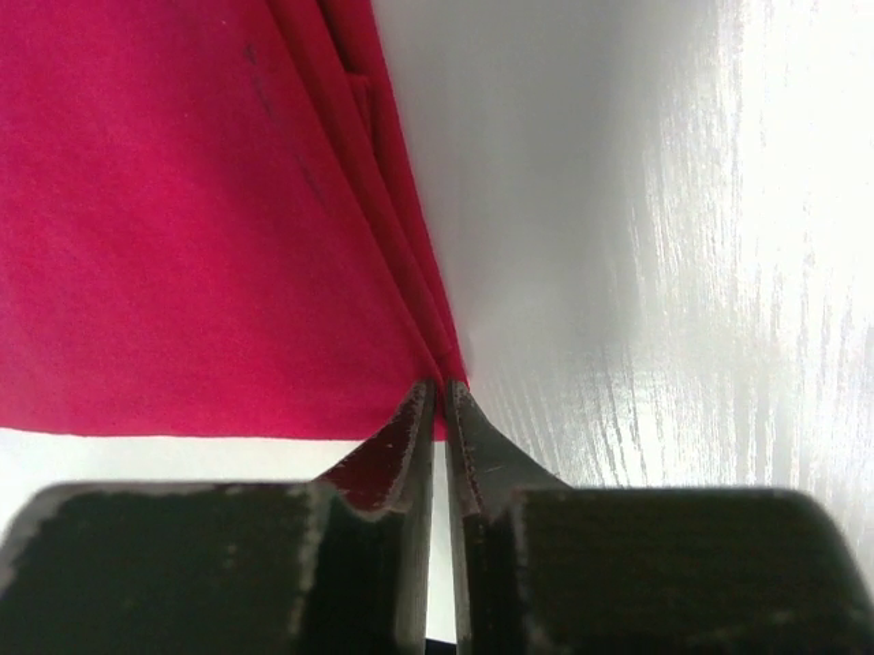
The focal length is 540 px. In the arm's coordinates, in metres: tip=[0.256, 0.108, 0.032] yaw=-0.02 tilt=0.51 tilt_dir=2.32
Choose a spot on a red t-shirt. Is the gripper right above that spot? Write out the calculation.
Red t-shirt: at (191, 219)
Spot straight below the gripper: (478, 328)
Error right in the picture ~ -0.081 m
Error up in the picture ~ 0.037 m
Picture right, in the arm's axes = (cos(yaw), sin(yaw)) = (cos(-0.02), sin(-0.02)) = (1.000, -0.020)
Picture up, in the arm's axes = (-sin(yaw), cos(yaw)) = (0.020, 1.000)
Move = error right * picture right + error up * picture up = -0.081 * (1.000, -0.020) + 0.037 * (0.020, 1.000) = (-0.080, 0.039) m
New position = tip + move = (0.256, 0.108) + (-0.080, 0.039) = (0.176, 0.147) m
Length of the move = sqrt((-0.080)**2 + 0.039**2) = 0.089 m
Lined up (within 0.02 m)? 0.089 >= 0.02, so no
